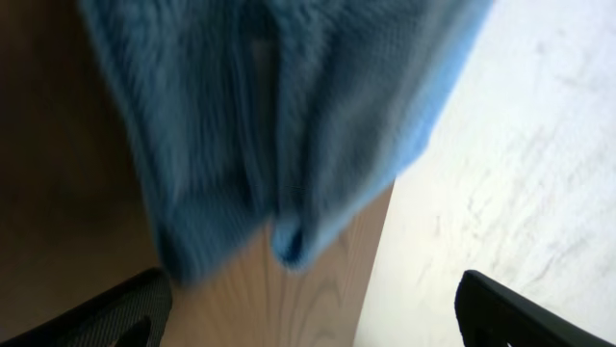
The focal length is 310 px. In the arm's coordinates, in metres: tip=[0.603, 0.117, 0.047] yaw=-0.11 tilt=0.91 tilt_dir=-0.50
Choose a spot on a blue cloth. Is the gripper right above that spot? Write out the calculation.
Blue cloth: at (243, 163)
Spot straight below the gripper: (232, 223)
Offset right in the picture ≈ 0.010 m
Offset up in the picture ≈ 0.021 m
Picture right, in the arm's axes = (cos(yaw), sin(yaw)) = (cos(-0.11), sin(-0.11)) = (0.994, -0.110)
Picture up, in the arm's axes = (-sin(yaw), cos(yaw)) = (0.110, 0.994)
Move = offset right * picture right + offset up * picture up = 0.010 * (0.994, -0.110) + 0.021 * (0.110, 0.994) = (0.012, 0.020) m
Goal = tip + move = (0.603, 0.117) + (0.012, 0.020) = (0.615, 0.137) m
Distance to move = sqrt(0.012^2 + 0.020^2) = 0.023 m
Lined up (within 0.02 m)? 0.023 >= 0.02, so no
